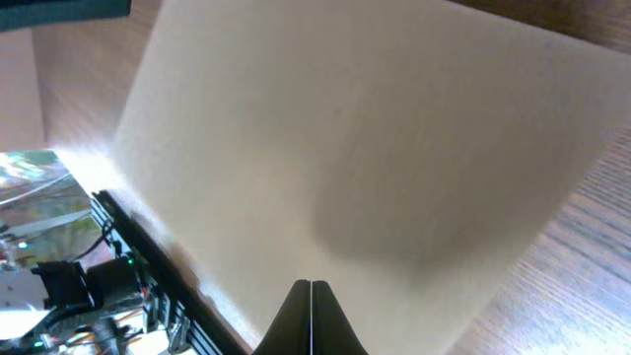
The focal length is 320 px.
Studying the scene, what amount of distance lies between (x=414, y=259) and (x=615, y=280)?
10.1 cm

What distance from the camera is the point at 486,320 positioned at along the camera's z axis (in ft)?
0.673

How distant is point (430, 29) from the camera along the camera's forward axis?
7.30 inches

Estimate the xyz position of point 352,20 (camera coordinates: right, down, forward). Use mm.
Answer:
(27, -105, 215)

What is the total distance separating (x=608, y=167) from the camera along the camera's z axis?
0.154 metres

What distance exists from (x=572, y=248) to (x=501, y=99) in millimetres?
88

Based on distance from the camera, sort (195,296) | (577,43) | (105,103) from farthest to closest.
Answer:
(105,103) > (195,296) > (577,43)

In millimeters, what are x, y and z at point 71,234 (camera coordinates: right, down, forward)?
(-1745, 419, 2292)

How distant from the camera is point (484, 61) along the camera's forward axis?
6.74 inches

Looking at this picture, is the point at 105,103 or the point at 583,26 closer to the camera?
the point at 583,26

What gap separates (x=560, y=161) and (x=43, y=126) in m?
1.052

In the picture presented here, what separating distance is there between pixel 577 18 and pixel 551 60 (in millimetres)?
21

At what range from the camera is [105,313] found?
0.446 m

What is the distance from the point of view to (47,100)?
740mm

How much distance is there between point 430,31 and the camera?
186 mm

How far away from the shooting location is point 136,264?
0.489 metres

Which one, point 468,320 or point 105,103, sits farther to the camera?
point 105,103
